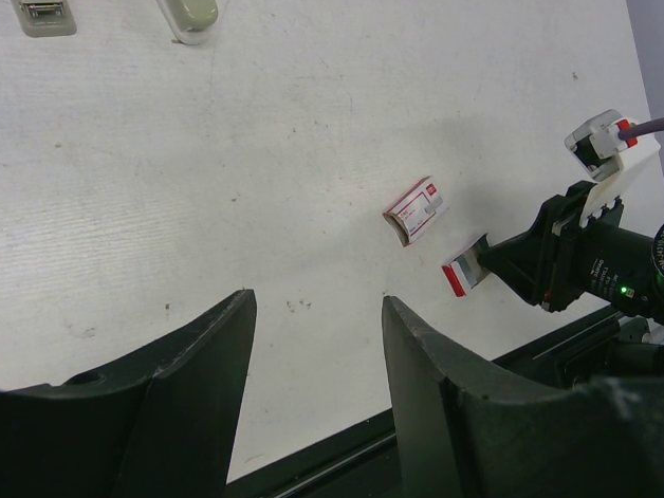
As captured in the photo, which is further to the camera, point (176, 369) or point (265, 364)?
point (265, 364)

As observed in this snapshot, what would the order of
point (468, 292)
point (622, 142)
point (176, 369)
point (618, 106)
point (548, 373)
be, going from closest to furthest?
point (176, 369)
point (622, 142)
point (468, 292)
point (548, 373)
point (618, 106)

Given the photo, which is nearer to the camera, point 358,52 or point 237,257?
point 237,257

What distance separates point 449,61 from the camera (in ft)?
1.524

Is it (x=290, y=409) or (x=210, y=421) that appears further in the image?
(x=290, y=409)

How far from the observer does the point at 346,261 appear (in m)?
0.378

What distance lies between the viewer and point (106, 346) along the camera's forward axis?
28.4 cm

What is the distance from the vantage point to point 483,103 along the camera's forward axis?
483mm

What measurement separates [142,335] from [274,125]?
0.200 m

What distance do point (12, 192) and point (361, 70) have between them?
308 mm

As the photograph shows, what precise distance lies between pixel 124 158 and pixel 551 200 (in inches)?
12.87

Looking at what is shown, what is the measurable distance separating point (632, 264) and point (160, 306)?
341 mm

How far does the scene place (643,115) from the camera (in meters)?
0.650

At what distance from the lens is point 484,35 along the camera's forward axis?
0.496 m

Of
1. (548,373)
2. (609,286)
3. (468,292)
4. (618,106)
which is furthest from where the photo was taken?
(618,106)

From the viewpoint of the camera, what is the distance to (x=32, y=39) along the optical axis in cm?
28.3

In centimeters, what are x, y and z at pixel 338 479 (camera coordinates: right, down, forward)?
(0.6, 19.9, 35.3)

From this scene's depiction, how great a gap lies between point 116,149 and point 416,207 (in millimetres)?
263

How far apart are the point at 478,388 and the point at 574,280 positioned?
0.309 metres

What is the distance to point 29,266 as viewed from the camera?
0.268 m

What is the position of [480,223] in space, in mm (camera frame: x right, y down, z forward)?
(164, -28, 461)

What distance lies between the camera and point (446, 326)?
1.393 ft

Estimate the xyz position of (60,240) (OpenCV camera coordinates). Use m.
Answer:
(-0.184, -0.006, 0.278)
